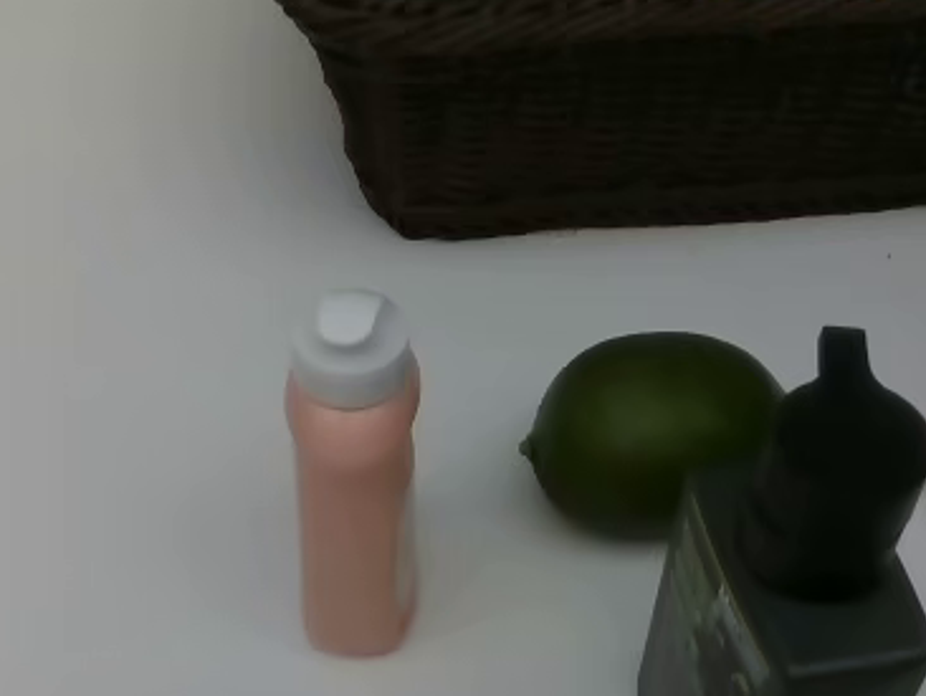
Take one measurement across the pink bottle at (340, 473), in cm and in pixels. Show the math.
Physical size ≈ 2.9 cm
Endpoints: (297, 473), (413, 473)
Apparent size = 413 − 297 = 116 px
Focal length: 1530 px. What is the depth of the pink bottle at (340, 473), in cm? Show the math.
Depth = focal length × physical size ÷ apparent size = 1530 × 2.9 ÷ 116 = 38.2 cm
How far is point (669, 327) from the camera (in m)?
0.520
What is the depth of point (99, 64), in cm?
60.4
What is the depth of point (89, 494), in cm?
47.3
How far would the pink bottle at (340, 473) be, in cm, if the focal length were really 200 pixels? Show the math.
Depth = focal length × physical size ÷ apparent size = 200 × 2.9 ÷ 116 = 5.0 cm
